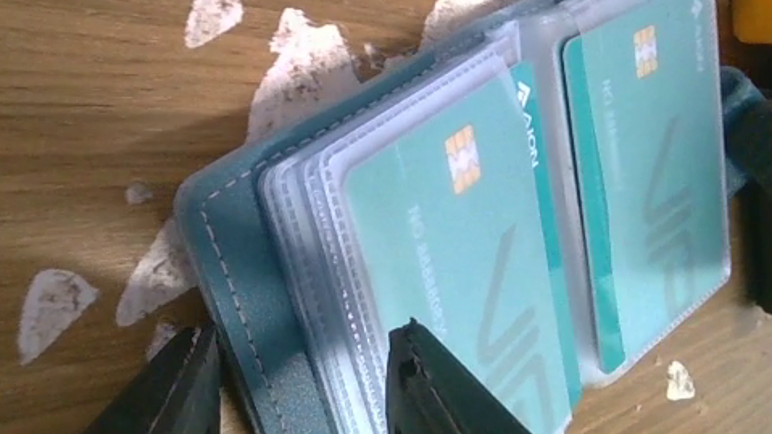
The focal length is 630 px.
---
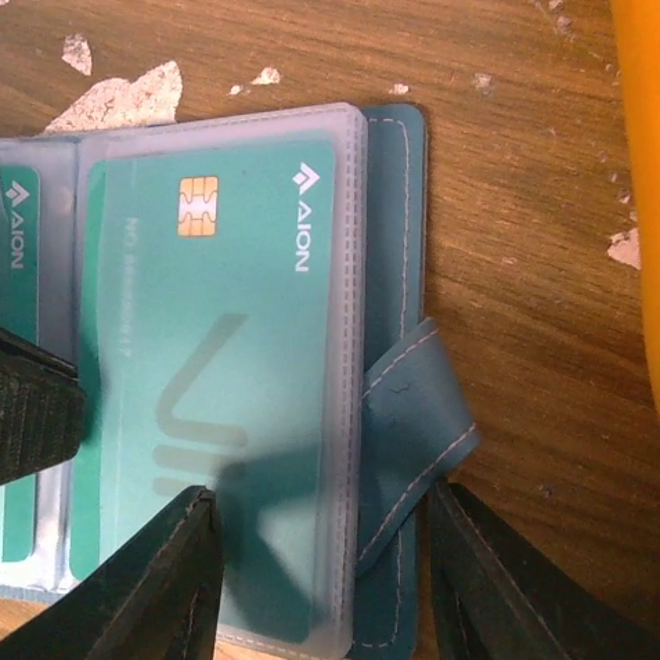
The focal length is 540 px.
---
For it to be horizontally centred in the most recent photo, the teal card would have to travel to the right.
